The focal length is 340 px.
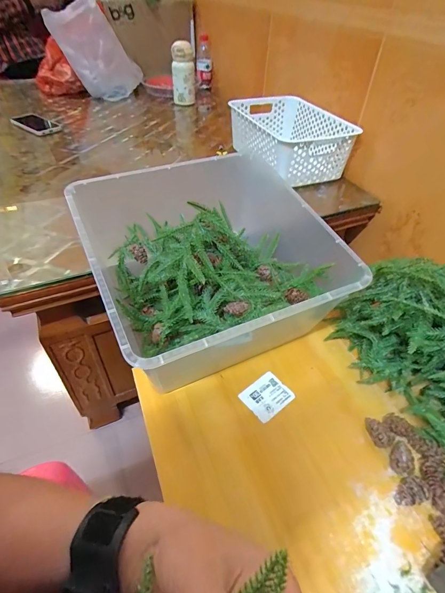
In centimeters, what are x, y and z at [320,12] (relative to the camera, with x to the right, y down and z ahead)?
(33.3, -96.2, 113.8)

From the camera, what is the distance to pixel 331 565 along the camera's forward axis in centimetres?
31.2

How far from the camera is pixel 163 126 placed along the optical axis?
3.886ft

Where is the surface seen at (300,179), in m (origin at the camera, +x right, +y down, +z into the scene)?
(0.184, -0.276, 0.791)

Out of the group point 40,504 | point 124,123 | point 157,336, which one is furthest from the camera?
point 124,123

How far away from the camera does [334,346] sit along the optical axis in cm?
49.6

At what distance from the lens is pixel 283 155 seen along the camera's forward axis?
733mm

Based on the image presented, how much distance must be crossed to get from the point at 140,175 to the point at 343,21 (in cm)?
115.8

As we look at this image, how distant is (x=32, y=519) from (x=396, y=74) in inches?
35.20

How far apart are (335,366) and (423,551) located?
0.212 m

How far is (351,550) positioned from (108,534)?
0.239 metres

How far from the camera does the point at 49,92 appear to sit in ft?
4.525

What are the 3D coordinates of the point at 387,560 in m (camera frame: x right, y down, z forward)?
(0.153, 0.246, 0.313)

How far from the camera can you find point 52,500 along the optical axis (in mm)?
260

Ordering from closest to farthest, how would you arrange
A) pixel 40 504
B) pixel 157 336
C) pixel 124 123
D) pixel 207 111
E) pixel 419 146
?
pixel 40 504
pixel 157 336
pixel 419 146
pixel 124 123
pixel 207 111

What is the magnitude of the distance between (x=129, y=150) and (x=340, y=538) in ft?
3.406

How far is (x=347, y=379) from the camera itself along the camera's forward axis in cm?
45.6

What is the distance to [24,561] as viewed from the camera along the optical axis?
224mm

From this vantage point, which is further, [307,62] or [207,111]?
[207,111]

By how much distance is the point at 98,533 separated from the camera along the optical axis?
8.52 inches

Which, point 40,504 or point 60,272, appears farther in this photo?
point 60,272

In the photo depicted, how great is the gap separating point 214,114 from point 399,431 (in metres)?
1.364

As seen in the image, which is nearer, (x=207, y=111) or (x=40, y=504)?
(x=40, y=504)
